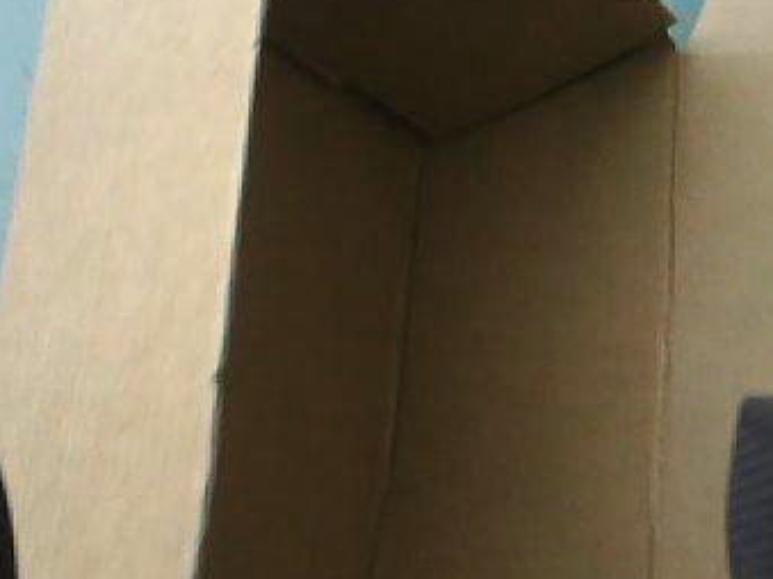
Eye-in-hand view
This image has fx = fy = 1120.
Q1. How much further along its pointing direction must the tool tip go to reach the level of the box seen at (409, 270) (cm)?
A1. I'd say 29.7 cm.

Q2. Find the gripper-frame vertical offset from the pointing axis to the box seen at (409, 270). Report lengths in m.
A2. Shift 0.108 m down.

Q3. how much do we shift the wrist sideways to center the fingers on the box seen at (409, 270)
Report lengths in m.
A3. About 0.024 m right, I think.

